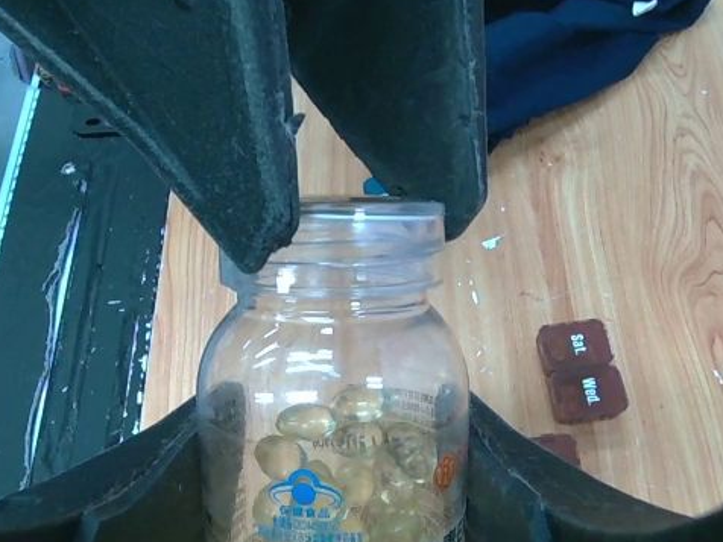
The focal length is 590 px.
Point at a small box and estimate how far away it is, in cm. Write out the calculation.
Position in the image: (574, 345)
Edge pixels: (538, 350), (608, 339)
Size in pixels = sqrt((608 - 538)^2 + (350 - 339)^2) = 71 px
Physical size: about 4.1 cm
Depth = focal length * physical size / size in pixels = 590 * 4.1 / 71 = 34.1 cm
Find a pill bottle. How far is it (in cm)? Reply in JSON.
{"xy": [331, 398], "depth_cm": 9.1}
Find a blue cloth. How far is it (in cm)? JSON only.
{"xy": [564, 34], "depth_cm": 39.6}
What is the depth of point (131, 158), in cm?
43.9
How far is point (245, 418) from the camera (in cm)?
9.5
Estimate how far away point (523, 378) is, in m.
0.359
